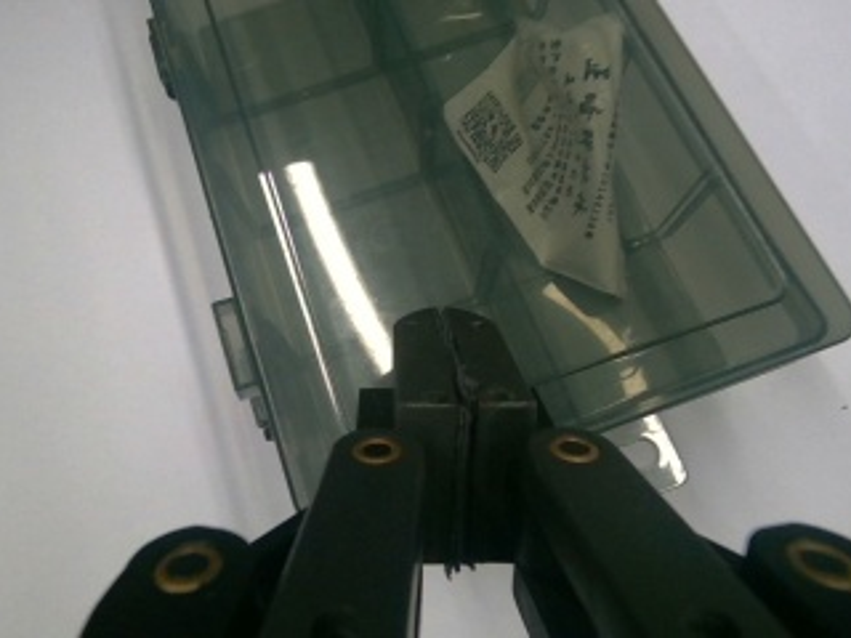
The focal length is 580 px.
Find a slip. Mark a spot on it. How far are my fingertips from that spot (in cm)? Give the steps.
Where the fingertips would meet: pixel (435, 352), depth ~ 11.2 cm
Slip: pixel (559, 147), depth ~ 17.8 cm
Ahead = object depth - fingertip depth = 17.8 - 11.2 = 6.6 cm
Right of the fingertips ~ 4.4 cm
Down from the fingertips ~ -6.0 cm
Total distance = sqrt(ahead**2 + right**2 + down**2) = sqrt(6.6**2 + 4.4**2 + (-6.0)**2) = 9.9 cm
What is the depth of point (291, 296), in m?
0.188
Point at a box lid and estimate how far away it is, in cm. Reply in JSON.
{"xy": [386, 174], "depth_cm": 20.0}
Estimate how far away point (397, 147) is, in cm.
20.2
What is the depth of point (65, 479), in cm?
17.4
